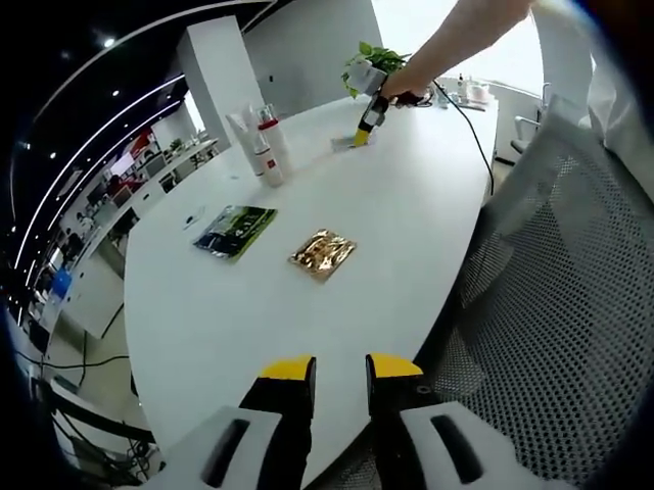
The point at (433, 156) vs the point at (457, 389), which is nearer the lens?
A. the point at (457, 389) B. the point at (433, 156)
A
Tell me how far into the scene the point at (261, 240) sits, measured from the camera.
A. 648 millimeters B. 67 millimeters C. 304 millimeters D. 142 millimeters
C
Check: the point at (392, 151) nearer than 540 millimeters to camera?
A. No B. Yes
B
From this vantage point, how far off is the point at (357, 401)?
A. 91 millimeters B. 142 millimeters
B
